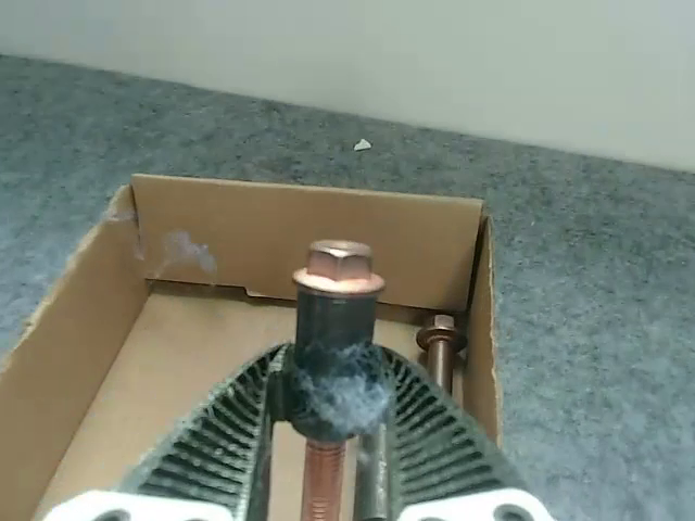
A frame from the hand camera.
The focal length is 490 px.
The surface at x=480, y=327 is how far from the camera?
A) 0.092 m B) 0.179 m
B
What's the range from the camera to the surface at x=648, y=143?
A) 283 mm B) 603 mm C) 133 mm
A
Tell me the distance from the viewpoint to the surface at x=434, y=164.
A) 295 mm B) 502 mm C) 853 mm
A
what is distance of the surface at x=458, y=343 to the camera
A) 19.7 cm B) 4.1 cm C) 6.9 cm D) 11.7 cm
A
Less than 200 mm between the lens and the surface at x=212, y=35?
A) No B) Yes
A
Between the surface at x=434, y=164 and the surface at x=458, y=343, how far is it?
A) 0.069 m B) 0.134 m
B
